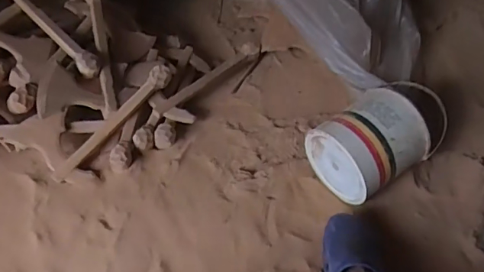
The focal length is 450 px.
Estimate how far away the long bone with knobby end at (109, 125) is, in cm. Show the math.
Edge pixels: (168, 67), (60, 181)
True size ≈ 39.2 cm
Size in pixels = √((168 - 60)² + (181 - 67)²) = 157 px
Depth = focal length · true size / size in pixels = 450 · 39.2 / 157 = 112.4 cm
